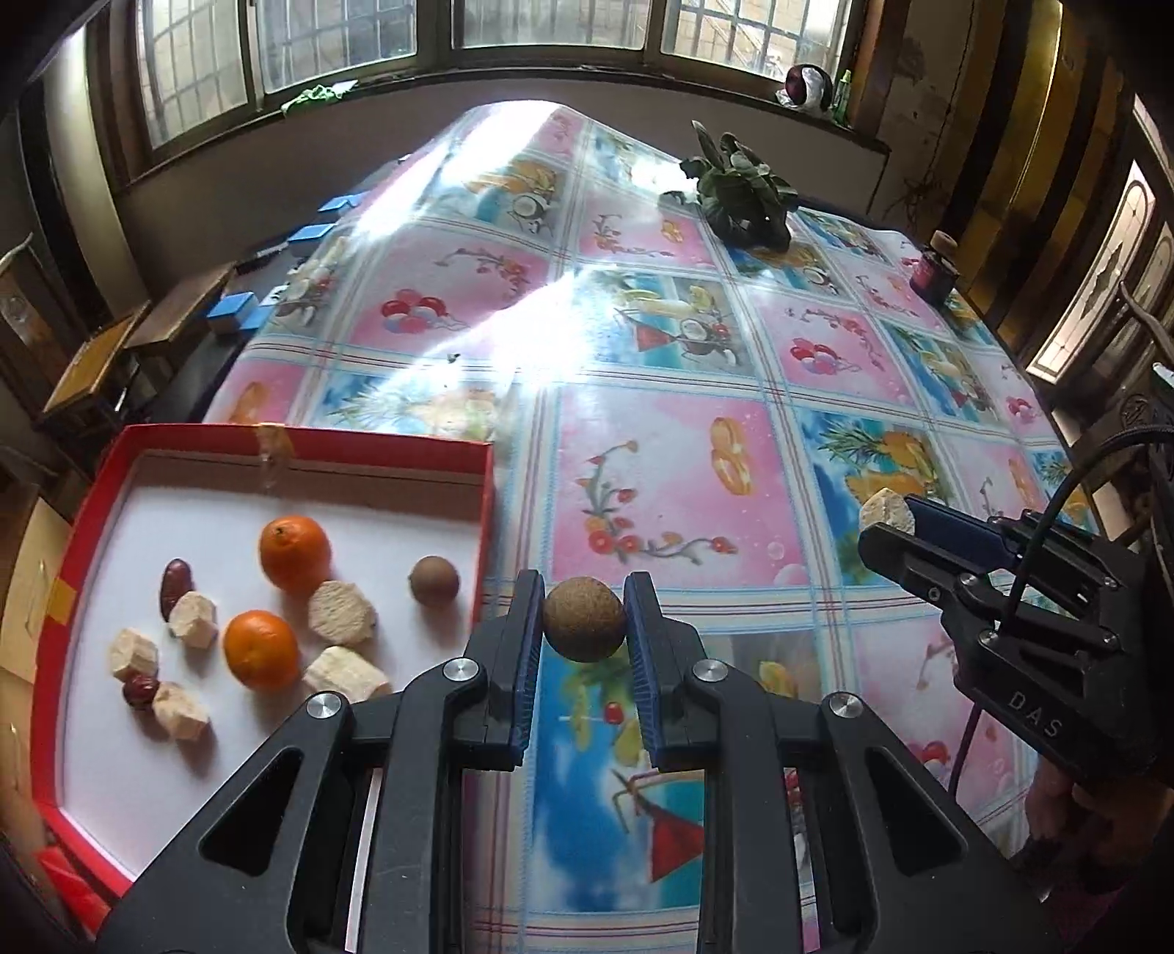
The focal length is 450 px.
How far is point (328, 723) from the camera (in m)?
0.061
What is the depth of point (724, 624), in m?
0.189
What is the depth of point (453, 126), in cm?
39.8
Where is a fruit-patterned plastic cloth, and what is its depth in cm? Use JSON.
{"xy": [661, 470], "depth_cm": 23.5}
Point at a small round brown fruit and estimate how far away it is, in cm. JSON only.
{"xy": [585, 618], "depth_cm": 10.7}
